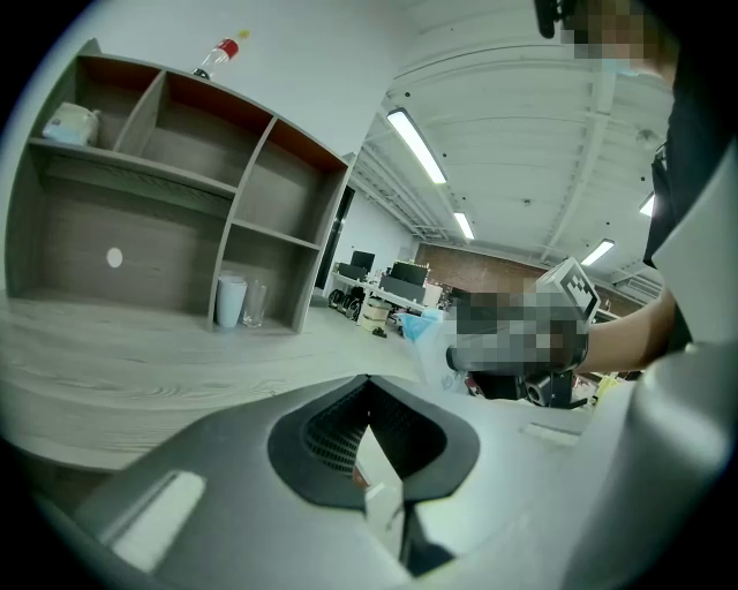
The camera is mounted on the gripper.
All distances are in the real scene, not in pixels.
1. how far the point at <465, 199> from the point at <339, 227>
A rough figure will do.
The distance is about 2.7 m.
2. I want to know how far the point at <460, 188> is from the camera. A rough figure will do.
2.6 m from the camera.
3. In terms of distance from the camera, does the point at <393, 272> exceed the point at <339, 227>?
No
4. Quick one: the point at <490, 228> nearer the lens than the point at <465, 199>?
No
